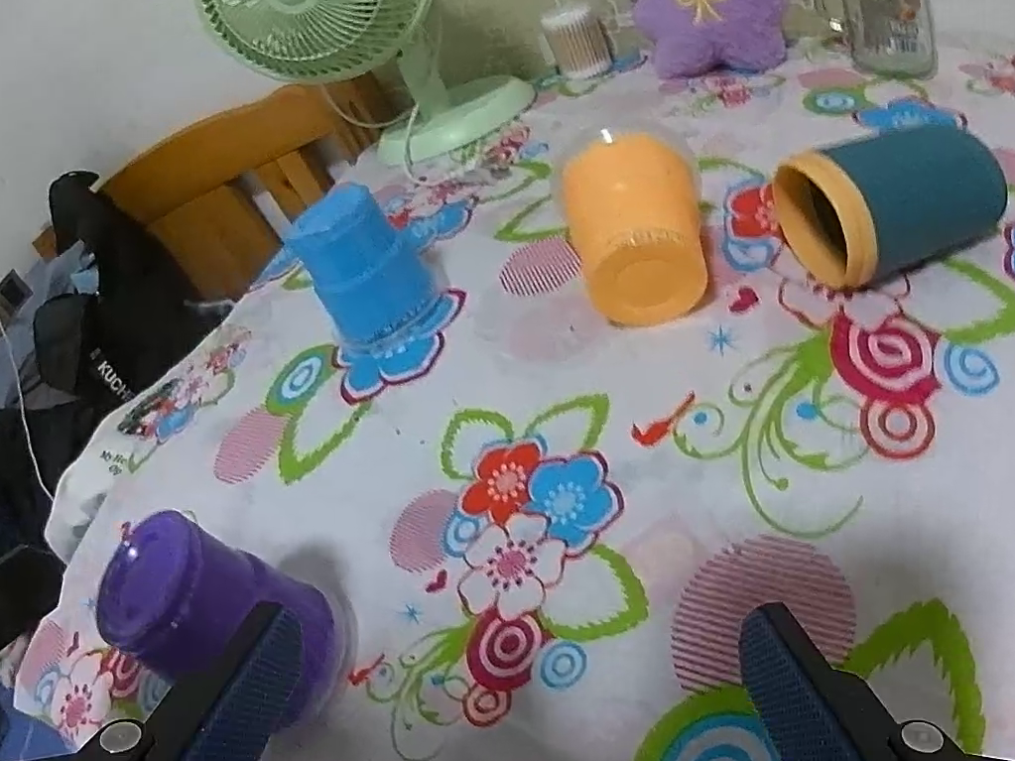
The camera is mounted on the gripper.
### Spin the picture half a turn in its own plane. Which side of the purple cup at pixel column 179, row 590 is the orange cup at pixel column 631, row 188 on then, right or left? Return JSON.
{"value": "left"}

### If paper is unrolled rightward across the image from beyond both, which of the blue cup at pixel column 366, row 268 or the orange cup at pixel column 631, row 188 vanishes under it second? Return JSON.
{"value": "the orange cup"}

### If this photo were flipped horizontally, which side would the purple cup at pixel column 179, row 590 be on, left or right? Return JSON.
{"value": "right"}

